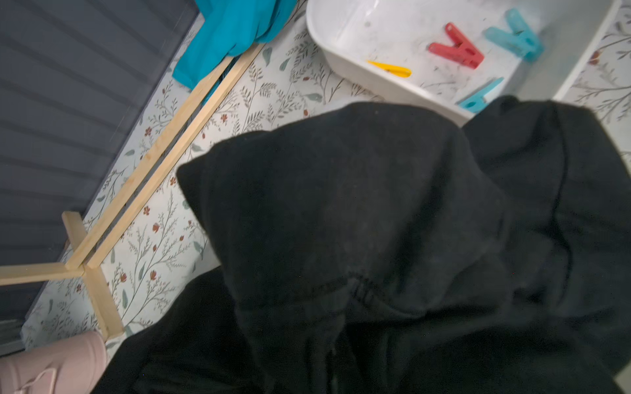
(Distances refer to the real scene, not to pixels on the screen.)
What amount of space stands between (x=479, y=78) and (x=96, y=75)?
59.5 cm

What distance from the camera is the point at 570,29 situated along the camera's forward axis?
0.687ft

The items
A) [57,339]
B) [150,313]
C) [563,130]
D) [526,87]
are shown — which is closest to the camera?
[563,130]

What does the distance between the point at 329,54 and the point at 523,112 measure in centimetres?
18.4

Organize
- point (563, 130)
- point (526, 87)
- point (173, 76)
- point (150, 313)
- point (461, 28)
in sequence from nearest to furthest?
point (563, 130) → point (526, 87) → point (461, 28) → point (150, 313) → point (173, 76)

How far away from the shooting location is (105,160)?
1.543ft

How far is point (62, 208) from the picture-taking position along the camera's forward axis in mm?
454

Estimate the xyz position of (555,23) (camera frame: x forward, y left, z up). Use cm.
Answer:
(22.0, -23.9, 16.2)

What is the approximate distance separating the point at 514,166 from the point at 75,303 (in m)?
0.671

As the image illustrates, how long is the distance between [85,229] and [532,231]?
0.657m

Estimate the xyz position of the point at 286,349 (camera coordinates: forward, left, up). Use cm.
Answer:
(6.4, 0.9, -4.2)

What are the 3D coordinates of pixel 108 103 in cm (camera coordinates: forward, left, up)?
(42.6, 39.9, 16.9)

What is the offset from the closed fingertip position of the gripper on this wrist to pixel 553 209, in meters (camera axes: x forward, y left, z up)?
(0.005, -0.107, 0.045)

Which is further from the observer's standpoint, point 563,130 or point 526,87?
point 526,87

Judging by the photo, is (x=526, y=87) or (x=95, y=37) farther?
(x=95, y=37)

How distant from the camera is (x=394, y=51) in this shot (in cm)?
27.0

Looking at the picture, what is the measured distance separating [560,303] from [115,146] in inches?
26.14

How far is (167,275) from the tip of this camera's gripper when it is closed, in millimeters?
361

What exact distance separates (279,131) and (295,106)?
0.272 m

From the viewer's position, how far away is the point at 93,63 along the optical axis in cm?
38.3

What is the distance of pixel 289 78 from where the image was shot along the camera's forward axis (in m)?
0.338

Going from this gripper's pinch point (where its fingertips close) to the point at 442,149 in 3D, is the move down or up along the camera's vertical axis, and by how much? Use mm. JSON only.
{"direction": "up", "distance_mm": 66}

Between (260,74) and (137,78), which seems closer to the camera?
(260,74)

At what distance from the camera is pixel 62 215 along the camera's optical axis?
43.9 cm

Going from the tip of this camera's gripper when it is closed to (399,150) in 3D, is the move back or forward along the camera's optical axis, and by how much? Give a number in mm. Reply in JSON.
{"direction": "back", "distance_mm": 22}

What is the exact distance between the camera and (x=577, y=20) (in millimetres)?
206

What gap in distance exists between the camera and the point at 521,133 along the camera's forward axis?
0.364ft
